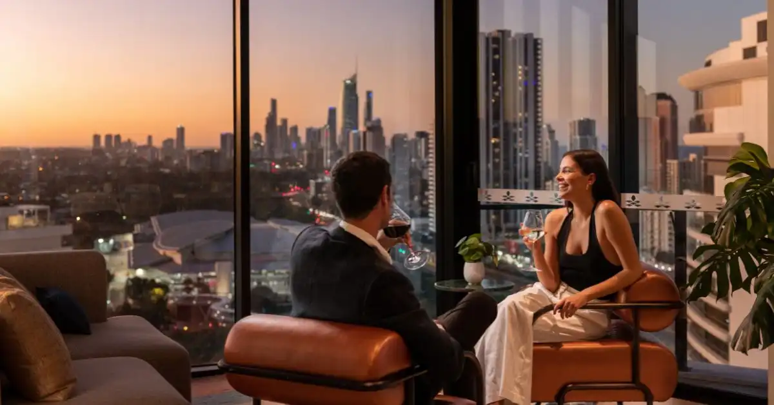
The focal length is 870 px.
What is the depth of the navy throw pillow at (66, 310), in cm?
399.0
